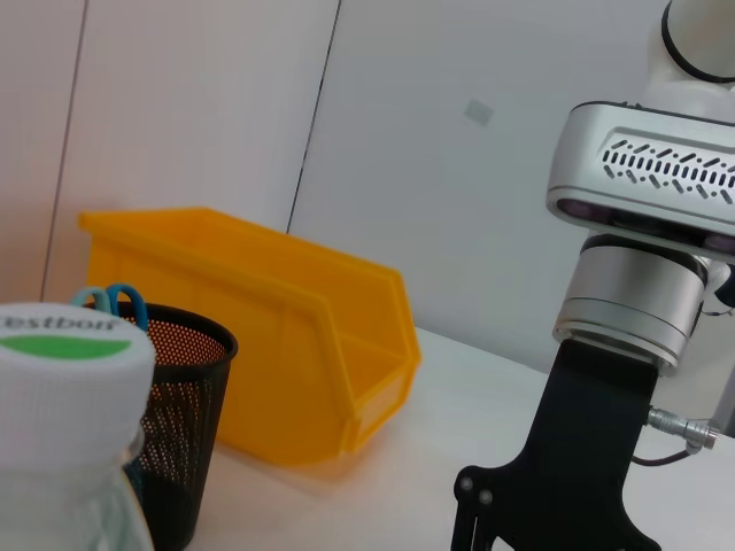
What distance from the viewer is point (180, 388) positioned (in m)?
0.31

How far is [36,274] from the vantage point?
0.52 meters

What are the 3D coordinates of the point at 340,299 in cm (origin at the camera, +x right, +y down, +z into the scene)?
(-1.5, 1.6, 52.8)

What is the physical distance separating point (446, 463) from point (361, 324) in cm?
11.8

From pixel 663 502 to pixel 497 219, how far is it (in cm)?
37.1

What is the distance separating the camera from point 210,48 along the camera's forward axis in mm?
626

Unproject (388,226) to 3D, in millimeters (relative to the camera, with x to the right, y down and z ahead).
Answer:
(35, -63, 853)

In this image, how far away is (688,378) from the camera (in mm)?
2559

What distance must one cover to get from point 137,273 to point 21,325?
1.121ft

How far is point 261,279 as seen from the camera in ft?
1.34

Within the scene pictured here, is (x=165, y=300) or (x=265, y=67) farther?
(x=265, y=67)

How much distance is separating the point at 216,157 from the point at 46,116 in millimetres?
217

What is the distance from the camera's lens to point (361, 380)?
1.717ft

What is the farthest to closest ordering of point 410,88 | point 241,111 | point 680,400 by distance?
point 680,400 > point 410,88 > point 241,111

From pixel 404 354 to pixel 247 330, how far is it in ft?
0.45

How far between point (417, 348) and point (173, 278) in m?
0.19

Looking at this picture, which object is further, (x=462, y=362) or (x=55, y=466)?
(x=462, y=362)

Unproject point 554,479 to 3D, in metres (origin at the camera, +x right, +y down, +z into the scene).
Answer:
(0.076, 0.079, 0.278)

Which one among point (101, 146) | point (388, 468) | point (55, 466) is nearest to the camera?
point (55, 466)

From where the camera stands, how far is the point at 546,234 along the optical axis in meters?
0.80

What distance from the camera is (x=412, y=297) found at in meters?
0.86

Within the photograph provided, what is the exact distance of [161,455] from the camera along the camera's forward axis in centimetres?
31.8

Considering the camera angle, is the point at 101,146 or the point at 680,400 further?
the point at 680,400
